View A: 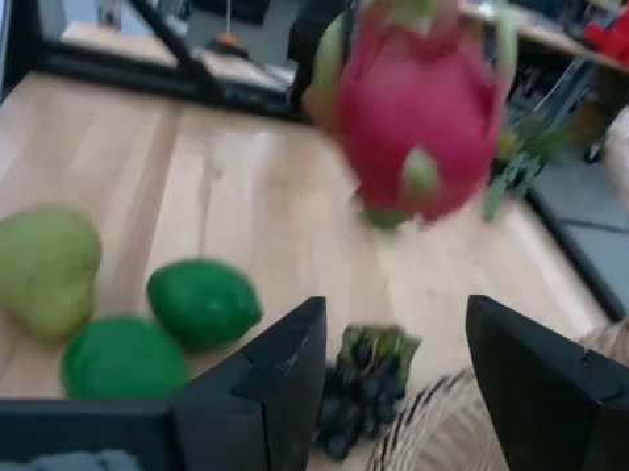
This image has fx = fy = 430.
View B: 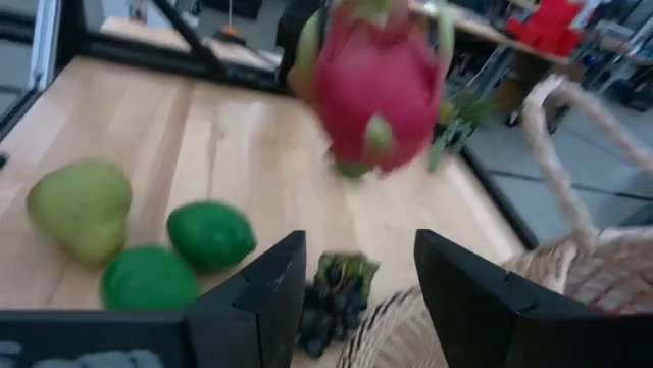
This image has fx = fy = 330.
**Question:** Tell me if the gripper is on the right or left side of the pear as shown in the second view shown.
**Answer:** right

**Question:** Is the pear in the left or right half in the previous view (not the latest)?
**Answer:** left

